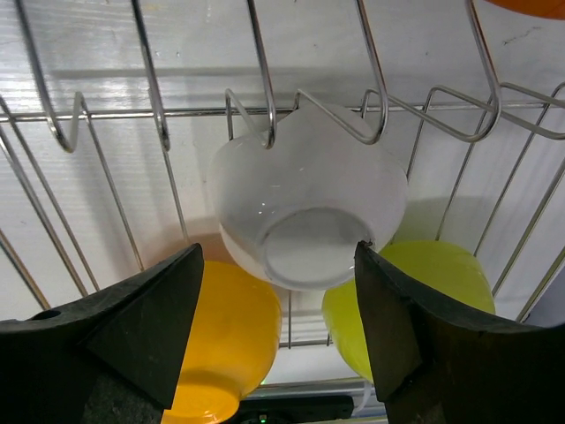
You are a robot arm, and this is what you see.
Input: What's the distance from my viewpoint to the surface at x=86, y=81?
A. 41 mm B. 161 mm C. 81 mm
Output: B
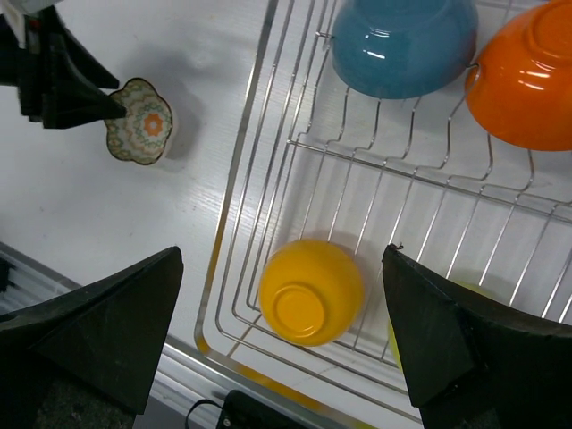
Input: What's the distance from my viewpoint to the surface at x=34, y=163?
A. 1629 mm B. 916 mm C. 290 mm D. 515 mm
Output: D
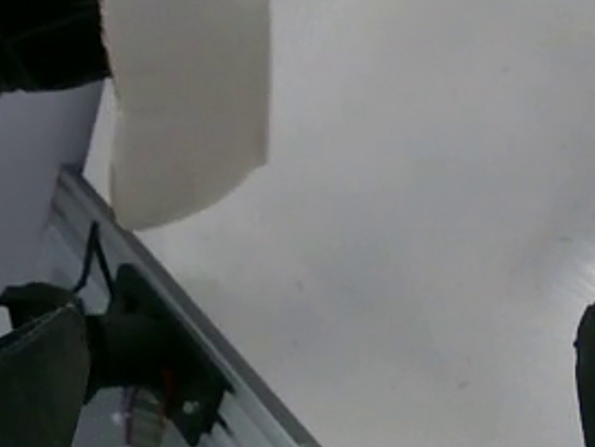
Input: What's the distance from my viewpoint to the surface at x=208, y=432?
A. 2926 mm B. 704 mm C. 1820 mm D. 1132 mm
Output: B
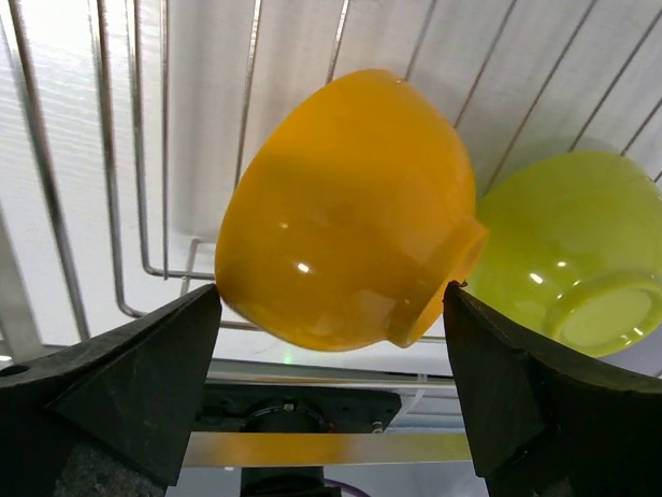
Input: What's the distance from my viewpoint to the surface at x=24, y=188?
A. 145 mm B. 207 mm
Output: B
